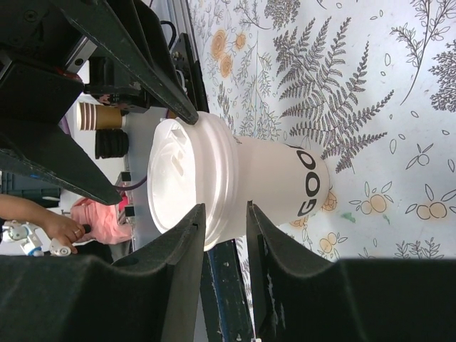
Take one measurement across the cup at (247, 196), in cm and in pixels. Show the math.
Real size ≈ 12.9 cm
Endpoints: (149, 159), (302, 217)
Apparent size = √((302 − 149)² + (217 − 159)²) = 164 px
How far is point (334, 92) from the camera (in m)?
0.23
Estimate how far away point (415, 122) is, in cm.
17.6
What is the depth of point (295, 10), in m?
0.26
